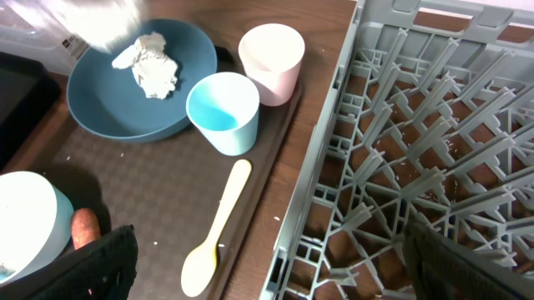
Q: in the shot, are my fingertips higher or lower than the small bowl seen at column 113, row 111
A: lower
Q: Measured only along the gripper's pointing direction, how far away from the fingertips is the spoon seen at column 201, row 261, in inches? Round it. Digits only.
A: 6
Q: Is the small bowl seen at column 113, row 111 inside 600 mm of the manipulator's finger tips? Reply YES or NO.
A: YES
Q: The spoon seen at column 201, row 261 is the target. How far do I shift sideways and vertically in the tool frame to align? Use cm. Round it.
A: left 7; down 16
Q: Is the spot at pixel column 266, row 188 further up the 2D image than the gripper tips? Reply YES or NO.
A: YES
